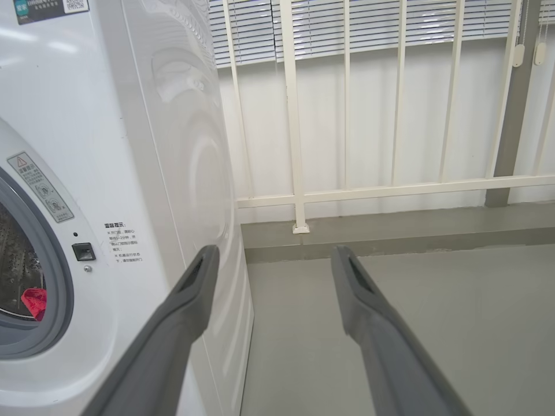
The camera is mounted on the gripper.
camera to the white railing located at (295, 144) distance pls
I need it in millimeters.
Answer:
1228mm.
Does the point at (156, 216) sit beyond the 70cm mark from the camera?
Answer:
No.
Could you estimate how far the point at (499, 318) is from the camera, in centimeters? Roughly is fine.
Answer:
81cm.
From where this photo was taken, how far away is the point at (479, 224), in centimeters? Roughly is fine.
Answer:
123cm.
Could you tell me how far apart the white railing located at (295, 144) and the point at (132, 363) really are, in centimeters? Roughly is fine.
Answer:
121cm.
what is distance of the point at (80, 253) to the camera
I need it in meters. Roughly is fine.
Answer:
0.32m.
